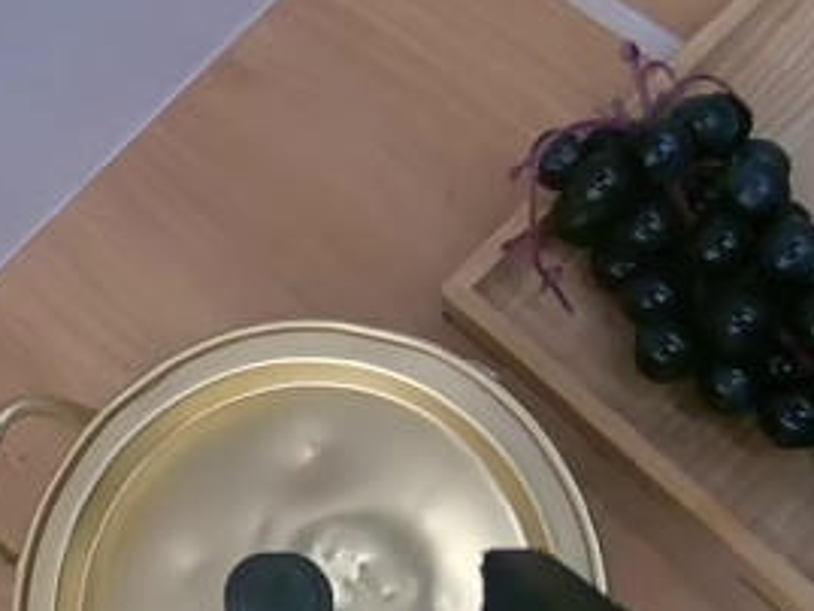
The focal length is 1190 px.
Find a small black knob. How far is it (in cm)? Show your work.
Position in the image: (279, 600)
Endpoints: (225, 603), (331, 603)
Size in the image = 331 - 225 = 106 px
Real size ~ 2.9 cm
Depth = focal length * real size / size in the image = 1190 * 2.9 / 106 = 32.6 cm
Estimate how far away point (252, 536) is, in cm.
34.0
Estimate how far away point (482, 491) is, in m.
0.330
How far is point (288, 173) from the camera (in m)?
0.463
